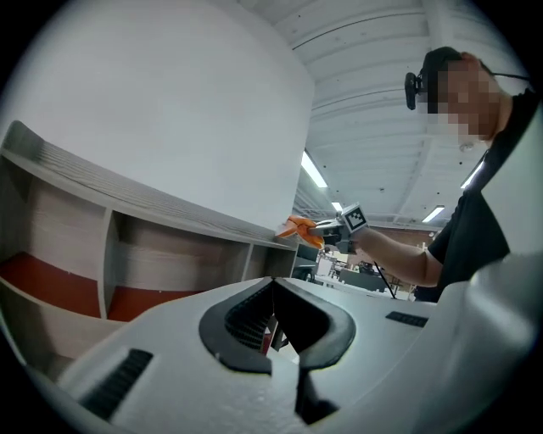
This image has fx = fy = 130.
(1) depth check: the spot at pixel column 362, row 186 vs the pack near column 299, row 228, which is farther
(A) the pack near column 299, row 228 (B) the spot at pixel column 362, row 186
Solution: B
(2) distance from camera to the spot at pixel column 196, row 272?
(A) 111.2 centimetres (B) 34.6 centimetres (C) 19.3 centimetres (D) 62.0 centimetres
Solution: B
(3) The spot at pixel column 296, row 132 is how far from the camera?
(A) 71.6 centimetres (B) 182.7 centimetres (C) 114.3 centimetres
Solution: A
(4) Does the gap between the lens and the spot at pixel column 165, row 150 exceed 50 centimetres?
(A) Yes (B) No
Solution: B
